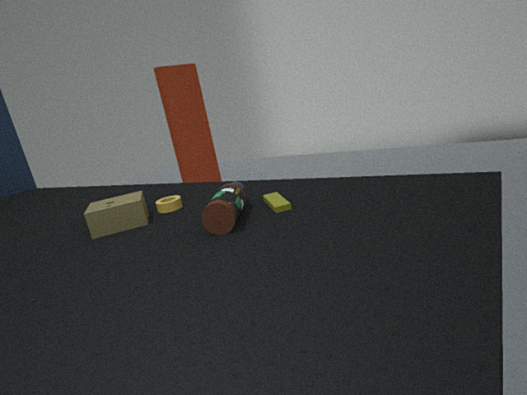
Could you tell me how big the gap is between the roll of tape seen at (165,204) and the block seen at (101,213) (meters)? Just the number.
0.019
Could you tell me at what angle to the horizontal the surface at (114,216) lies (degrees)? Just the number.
90
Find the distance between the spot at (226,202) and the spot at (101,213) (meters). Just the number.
0.248
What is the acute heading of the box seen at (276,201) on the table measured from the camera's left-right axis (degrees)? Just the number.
76
